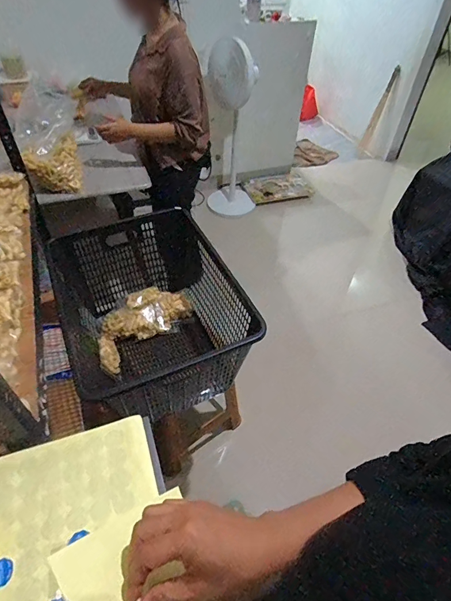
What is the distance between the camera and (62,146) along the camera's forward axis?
3.733 ft

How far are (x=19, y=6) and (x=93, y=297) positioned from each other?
4.000 ft

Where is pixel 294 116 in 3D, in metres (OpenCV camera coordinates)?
(0.435, -1.152, 2.317)

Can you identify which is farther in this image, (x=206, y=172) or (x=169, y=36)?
(x=206, y=172)

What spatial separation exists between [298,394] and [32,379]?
65.59 inches

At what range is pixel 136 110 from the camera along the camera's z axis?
1.260 metres

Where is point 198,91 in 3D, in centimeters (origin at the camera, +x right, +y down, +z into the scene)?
(-8.4, -65.9, 116.1)

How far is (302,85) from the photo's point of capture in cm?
214.8

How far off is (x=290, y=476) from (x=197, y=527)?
5.823 ft

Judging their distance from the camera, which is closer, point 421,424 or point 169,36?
point 169,36

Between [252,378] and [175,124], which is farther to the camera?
[252,378]

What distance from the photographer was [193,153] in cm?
130.1

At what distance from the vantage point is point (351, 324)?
1920mm

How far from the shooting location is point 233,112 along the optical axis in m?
1.918

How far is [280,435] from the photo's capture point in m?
2.040

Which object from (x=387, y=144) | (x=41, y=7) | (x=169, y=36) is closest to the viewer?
(x=169, y=36)

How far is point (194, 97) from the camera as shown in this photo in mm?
1164

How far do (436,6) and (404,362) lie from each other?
5.096ft

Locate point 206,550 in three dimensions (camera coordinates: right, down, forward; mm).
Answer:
(-15, 207, 306)

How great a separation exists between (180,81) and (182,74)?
0.020 m

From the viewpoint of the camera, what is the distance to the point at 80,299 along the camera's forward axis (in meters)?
1.153

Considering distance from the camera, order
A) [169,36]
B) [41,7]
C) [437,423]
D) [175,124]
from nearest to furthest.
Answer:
[169,36] < [175,124] < [41,7] < [437,423]

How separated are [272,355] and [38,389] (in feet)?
5.061
